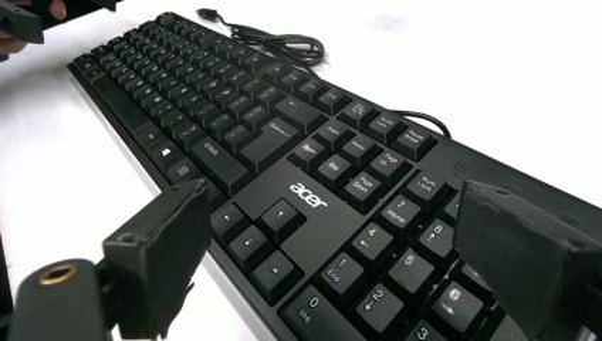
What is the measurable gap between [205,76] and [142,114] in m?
0.056

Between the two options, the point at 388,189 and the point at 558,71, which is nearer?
the point at 388,189

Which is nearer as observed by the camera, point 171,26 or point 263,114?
point 263,114

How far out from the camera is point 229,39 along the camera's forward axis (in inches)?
10.95

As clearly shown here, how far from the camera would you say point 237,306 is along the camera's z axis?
138 mm

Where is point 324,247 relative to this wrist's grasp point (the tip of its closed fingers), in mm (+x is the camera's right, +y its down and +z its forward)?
(2, 28, 24)

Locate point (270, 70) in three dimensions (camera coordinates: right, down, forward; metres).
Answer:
(-0.022, -0.074, 0.229)

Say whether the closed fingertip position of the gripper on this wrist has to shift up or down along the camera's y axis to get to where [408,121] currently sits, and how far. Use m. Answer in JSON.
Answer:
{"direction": "up", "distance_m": 0.034}

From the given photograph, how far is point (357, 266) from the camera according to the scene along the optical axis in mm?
126

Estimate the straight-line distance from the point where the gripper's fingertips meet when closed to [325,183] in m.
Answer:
0.047

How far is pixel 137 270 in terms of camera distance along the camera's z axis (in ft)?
0.201

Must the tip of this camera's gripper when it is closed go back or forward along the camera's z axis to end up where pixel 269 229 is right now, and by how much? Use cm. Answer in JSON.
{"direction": "forward", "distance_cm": 3.4}

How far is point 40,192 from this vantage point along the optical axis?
21.6 centimetres

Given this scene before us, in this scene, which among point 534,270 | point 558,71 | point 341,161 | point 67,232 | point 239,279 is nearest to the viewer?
point 534,270

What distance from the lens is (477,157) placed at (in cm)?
15.0

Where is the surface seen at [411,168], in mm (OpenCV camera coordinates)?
(55, -1, 154)

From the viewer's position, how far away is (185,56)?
0.277 metres

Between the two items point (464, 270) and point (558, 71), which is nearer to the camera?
point (464, 270)

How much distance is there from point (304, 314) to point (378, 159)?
82 mm

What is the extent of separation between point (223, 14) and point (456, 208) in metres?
0.358

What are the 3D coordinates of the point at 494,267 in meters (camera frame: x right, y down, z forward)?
(0.049, 0.024, 0.077)

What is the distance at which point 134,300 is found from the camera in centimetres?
6.3

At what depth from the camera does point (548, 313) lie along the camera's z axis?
0.204ft

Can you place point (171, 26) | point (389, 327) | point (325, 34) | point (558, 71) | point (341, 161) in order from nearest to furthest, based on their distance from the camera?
point (389, 327) < point (341, 161) < point (558, 71) < point (325, 34) < point (171, 26)

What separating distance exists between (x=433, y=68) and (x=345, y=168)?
0.132 meters

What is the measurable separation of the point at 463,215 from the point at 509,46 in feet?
0.715
